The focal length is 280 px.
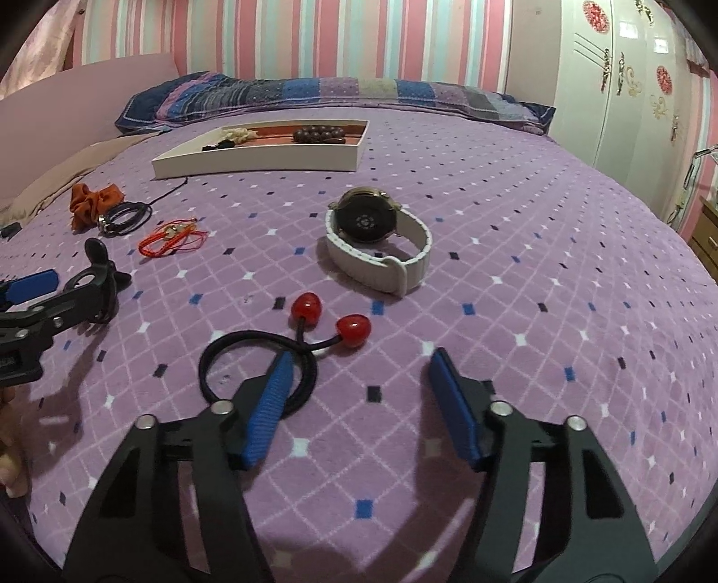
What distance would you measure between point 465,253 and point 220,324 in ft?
0.552

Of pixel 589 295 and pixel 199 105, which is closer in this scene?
pixel 589 295

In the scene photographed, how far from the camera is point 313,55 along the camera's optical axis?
127.8cm

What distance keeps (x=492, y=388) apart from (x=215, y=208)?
0.269 meters

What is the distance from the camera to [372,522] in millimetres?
75

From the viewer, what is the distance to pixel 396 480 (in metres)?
0.087

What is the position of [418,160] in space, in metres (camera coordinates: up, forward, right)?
(0.190, 0.386, 0.093)

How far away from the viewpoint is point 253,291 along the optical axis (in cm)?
15.6

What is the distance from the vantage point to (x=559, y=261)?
19.4 centimetres

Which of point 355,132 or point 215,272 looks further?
point 355,132

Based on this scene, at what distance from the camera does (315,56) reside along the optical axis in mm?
1285

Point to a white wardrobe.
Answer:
(628,90)

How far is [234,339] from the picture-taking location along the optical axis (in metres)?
0.123

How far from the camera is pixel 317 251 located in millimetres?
187

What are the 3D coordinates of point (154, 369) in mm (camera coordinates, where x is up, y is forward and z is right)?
(-43, 110, -105)

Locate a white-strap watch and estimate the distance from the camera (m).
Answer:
[382, 242], 0.199 m

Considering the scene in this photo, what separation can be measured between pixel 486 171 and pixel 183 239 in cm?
41.7

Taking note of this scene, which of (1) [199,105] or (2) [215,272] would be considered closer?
(2) [215,272]

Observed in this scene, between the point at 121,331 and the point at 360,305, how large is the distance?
0.493ft
